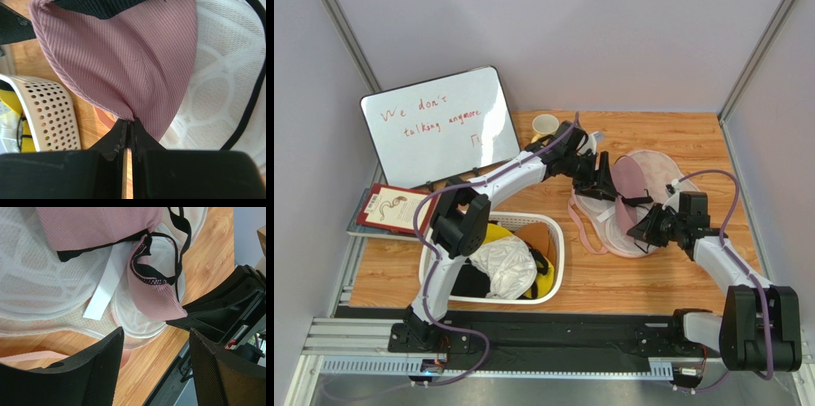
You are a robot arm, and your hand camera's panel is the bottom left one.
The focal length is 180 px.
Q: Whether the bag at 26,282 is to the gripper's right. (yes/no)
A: No
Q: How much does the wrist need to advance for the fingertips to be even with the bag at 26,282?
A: ~4.2 centimetres
